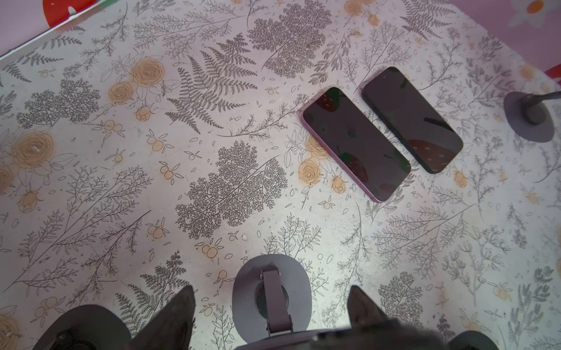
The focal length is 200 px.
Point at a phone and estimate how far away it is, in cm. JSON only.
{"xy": [423, 131], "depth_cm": 25.4}
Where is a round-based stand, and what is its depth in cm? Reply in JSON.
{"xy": [250, 323], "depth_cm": 19.1}
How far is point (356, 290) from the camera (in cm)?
8.6
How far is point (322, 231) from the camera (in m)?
0.219
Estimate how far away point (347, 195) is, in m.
0.232
